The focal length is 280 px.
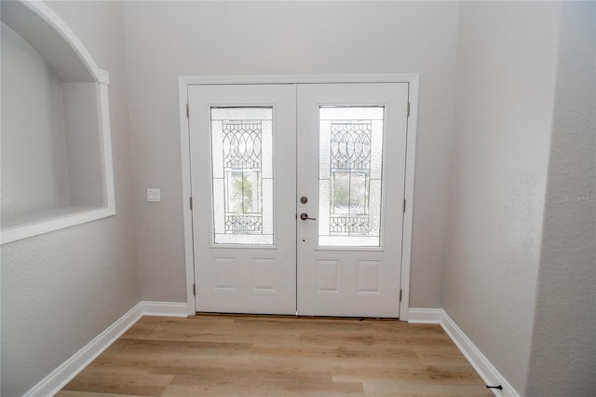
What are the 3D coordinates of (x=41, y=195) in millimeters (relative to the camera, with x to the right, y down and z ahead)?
(-1802, -23, 1935)

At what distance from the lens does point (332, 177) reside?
2416 millimetres

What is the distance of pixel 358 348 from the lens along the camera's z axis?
2121 millimetres

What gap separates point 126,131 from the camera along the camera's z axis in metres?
2.40

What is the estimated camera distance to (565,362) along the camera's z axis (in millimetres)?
1469

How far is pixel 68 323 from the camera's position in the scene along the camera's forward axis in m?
1.84

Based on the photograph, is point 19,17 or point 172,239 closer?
point 19,17

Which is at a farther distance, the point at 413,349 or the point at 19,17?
the point at 413,349

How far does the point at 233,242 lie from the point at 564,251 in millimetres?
2269

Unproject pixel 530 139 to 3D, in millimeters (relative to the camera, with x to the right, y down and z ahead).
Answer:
(1265, -322, 1499)

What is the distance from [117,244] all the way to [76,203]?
17.3 inches

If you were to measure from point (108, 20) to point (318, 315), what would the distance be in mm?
3026

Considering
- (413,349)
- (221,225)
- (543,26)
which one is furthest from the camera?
(221,225)

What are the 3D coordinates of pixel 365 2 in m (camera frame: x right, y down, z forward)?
(0.55, -1.58, 2.22)

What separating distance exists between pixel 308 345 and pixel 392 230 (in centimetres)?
117

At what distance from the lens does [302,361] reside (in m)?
1.99

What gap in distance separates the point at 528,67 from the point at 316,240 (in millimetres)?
1832

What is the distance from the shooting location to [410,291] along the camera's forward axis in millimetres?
2477

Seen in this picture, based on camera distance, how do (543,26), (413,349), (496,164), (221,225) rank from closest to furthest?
(543,26) < (496,164) < (413,349) < (221,225)

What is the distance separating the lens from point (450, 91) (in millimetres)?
2295

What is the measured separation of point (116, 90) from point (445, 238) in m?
3.06

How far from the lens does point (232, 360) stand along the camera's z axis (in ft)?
6.56

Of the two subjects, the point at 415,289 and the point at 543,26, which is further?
the point at 415,289
